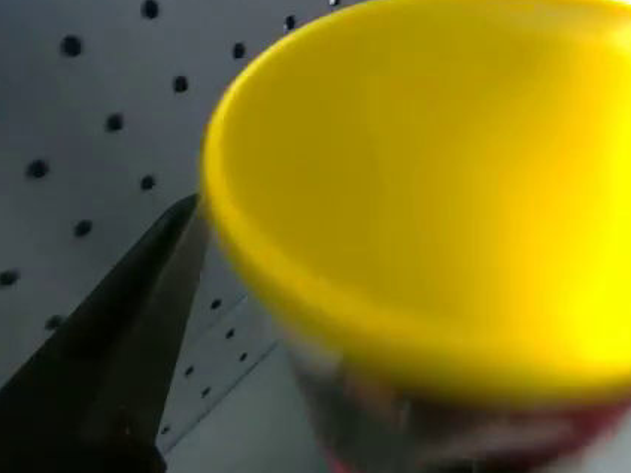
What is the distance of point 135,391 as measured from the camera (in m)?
0.086

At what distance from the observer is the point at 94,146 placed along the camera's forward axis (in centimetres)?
15.6

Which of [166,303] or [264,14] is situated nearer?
[166,303]

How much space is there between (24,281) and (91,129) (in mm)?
52

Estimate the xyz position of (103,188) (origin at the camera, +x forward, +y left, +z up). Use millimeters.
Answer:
(164, 68, 15)

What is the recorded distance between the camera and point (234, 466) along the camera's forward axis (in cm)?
22.4

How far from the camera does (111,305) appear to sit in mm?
90

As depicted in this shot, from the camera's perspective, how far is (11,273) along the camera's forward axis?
15.9 cm

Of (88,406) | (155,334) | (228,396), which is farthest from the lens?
(228,396)

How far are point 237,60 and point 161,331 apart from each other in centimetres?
11.2

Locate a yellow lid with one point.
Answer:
(516, 166)

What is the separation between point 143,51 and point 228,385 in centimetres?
15.6

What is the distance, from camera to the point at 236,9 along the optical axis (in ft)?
0.548

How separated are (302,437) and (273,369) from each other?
1.54 inches

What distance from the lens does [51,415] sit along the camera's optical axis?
72mm

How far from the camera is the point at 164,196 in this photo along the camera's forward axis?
180mm

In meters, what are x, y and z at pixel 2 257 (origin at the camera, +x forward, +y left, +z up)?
(0.152, 0.092, -0.006)

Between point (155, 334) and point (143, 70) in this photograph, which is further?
point (143, 70)
